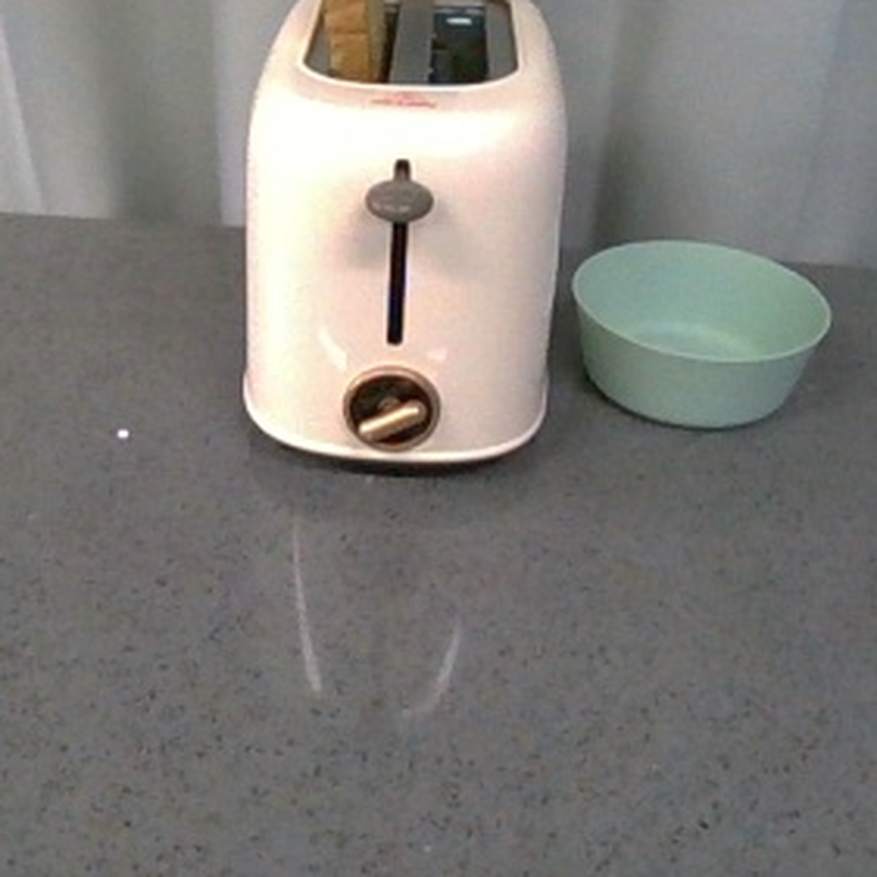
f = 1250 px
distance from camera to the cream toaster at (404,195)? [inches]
17.5 in
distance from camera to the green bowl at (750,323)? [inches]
24.8 in
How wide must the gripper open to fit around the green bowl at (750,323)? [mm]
113 mm
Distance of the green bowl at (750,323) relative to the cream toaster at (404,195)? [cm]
26.7 cm
